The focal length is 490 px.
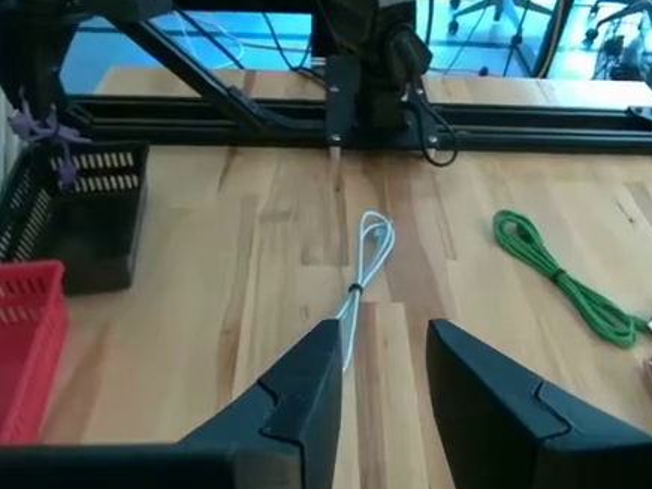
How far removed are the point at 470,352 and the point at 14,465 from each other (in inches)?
2.73

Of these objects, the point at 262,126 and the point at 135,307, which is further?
the point at 262,126

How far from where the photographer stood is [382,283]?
421mm

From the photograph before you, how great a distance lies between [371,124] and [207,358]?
12.70 inches

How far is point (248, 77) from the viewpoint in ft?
2.20

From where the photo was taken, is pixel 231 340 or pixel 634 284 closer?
pixel 231 340

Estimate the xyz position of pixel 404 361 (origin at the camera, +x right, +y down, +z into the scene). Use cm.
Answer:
(6.0, 8.9, 36.7)

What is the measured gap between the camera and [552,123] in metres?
0.59

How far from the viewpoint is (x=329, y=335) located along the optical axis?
0.09 metres

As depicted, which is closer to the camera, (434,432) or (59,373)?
(434,432)

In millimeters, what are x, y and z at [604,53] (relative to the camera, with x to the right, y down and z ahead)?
(1435, -983, 2441)

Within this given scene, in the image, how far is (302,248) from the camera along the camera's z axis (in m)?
0.45

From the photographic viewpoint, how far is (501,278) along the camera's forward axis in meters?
0.43

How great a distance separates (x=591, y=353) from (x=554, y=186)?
21.5 centimetres

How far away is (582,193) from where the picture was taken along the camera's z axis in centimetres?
51.4

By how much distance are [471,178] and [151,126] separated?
365mm

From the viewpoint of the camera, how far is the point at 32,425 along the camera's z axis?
12.12 inches

